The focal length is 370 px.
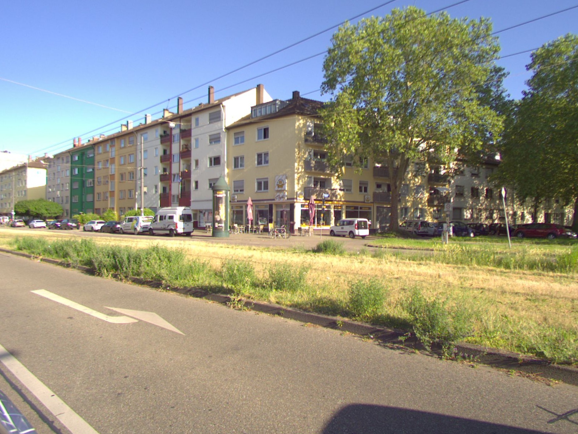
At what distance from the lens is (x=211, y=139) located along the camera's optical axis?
1846 inches

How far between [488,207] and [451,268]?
2066 inches

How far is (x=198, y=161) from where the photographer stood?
48.6 meters

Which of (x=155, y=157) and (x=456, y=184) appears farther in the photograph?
(x=155, y=157)

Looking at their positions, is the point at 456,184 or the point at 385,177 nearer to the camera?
the point at 385,177

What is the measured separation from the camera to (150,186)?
186 feet

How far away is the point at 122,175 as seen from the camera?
62.6 meters

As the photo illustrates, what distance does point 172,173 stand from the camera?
53.0m

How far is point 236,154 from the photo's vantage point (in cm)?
4438

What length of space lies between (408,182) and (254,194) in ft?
64.9

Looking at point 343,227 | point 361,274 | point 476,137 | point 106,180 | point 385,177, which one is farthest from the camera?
point 106,180

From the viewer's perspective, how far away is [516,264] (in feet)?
34.3

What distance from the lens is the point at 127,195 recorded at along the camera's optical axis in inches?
2427

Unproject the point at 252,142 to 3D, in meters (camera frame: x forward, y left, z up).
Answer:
(42.63, 4.22, 8.43)

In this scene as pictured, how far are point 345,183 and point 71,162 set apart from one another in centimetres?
6412

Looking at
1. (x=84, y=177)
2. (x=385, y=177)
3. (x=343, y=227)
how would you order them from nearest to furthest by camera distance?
1. (x=343, y=227)
2. (x=385, y=177)
3. (x=84, y=177)

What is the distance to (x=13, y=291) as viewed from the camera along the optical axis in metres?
7.47

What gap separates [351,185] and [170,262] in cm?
3608

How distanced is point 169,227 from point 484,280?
31595 millimetres

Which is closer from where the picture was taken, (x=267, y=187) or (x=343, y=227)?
(x=343, y=227)

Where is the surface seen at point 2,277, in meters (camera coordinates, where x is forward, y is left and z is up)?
(9.29, 7.18, -1.47)

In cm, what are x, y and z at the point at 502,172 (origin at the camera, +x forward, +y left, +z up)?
(5076, -2939, 595)

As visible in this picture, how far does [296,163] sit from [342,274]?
99.1 feet
